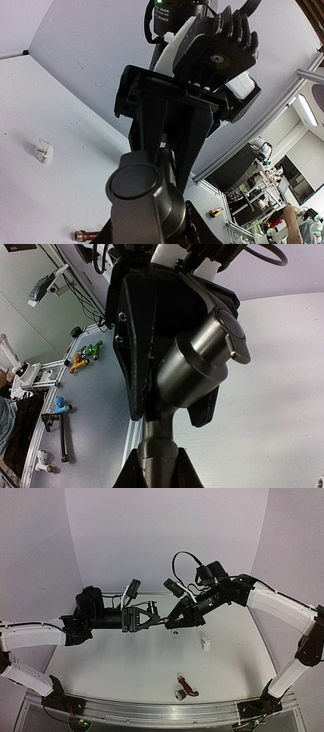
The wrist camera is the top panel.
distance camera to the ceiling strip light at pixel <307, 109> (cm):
305.9
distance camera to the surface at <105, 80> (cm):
66.5
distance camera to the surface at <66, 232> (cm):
27.9
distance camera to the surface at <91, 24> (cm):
58.6
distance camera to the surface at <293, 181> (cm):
387.3
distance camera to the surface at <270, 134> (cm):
465.2
